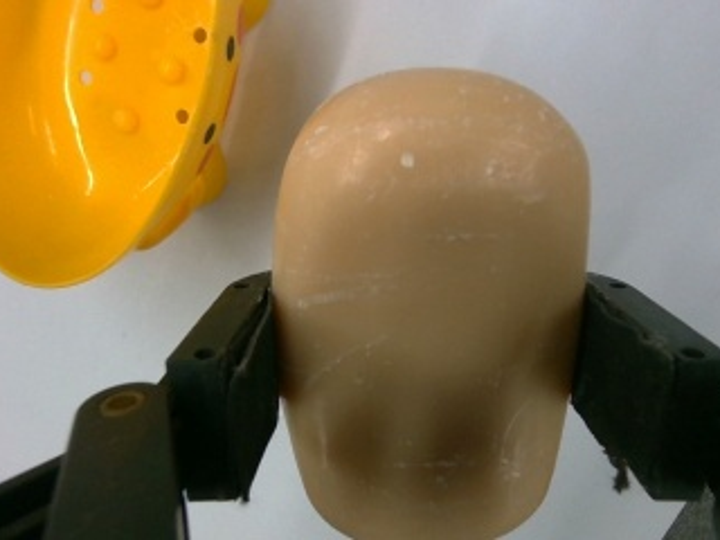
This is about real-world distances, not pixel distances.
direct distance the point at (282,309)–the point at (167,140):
87 millimetres
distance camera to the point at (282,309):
88 millimetres
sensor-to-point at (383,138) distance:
74 millimetres
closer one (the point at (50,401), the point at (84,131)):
the point at (84,131)
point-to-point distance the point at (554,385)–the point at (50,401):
214 millimetres
